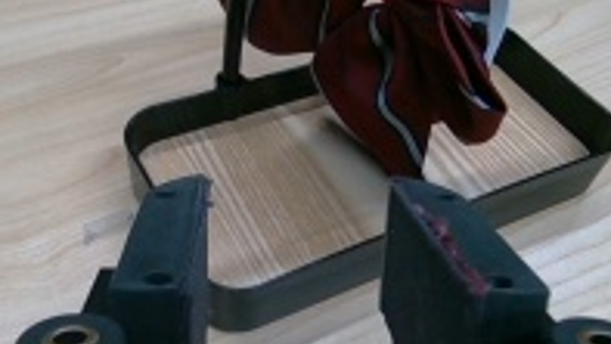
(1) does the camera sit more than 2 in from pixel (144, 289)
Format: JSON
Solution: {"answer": true}
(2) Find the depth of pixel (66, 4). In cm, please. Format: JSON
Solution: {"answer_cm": 36.6}
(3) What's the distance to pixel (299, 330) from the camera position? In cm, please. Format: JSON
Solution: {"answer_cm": 24.9}
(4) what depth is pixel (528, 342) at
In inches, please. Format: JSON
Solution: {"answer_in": 3.0}
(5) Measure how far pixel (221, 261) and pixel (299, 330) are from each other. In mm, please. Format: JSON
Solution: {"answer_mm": 39}
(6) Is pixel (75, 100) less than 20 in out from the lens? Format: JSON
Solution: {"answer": true}
